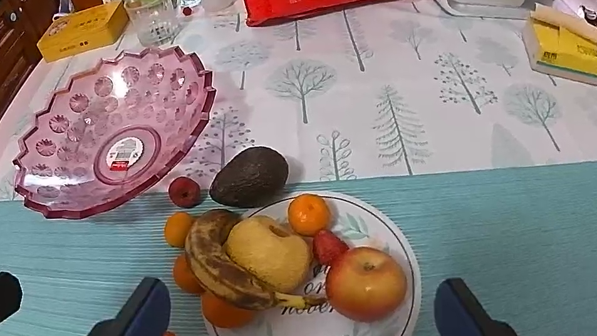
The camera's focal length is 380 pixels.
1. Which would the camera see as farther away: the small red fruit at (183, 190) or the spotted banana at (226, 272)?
The small red fruit
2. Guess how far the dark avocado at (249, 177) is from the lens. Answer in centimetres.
36.8 centimetres
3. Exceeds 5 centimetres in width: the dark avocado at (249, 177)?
Yes
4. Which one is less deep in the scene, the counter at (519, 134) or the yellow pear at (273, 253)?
The yellow pear
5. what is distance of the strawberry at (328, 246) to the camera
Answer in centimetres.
33.6 centimetres
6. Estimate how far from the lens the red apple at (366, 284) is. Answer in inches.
11.2 inches
